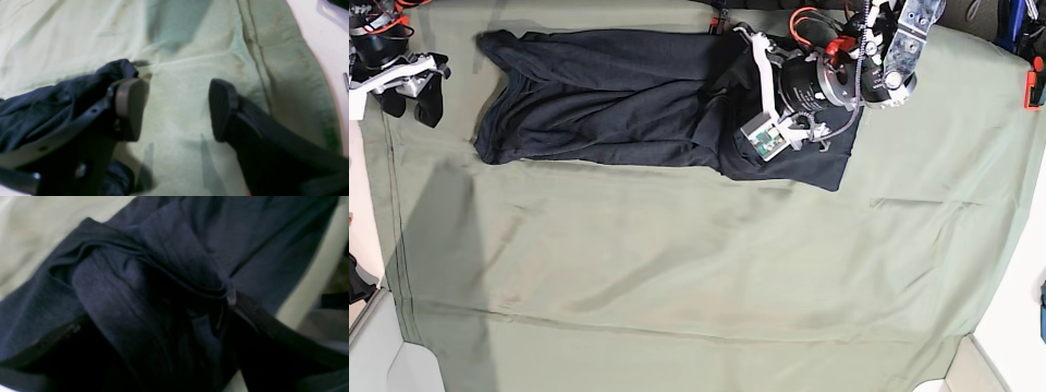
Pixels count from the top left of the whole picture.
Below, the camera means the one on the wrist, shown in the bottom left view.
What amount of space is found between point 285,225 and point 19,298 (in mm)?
235

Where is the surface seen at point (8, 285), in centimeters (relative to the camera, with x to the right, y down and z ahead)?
(-13.7, -0.8, 11.7)

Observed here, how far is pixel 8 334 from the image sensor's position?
10.5cm

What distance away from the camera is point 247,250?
5.18 inches

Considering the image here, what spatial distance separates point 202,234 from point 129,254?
0.215 ft

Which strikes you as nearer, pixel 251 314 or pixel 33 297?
pixel 251 314

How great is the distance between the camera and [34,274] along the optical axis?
115 mm

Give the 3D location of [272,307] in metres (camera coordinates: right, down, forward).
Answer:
(0.081, 0.010, 0.126)

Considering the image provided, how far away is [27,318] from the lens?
10.7 cm

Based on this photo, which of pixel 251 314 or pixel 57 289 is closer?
pixel 251 314

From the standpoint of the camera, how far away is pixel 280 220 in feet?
0.46

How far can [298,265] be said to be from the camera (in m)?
0.14

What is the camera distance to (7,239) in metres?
0.12

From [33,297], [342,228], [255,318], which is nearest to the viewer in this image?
[255,318]

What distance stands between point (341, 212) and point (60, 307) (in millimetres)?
292

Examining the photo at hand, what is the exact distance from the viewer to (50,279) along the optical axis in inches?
4.39

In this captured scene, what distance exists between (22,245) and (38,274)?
36 mm

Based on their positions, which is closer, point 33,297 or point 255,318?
point 255,318

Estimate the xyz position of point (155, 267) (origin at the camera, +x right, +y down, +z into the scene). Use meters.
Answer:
(-0.017, -0.022, 0.115)

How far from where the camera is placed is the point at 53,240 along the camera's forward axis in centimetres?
12.5

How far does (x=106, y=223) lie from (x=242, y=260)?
12.2cm

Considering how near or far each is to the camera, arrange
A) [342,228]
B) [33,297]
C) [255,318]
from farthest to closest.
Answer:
[342,228] → [33,297] → [255,318]
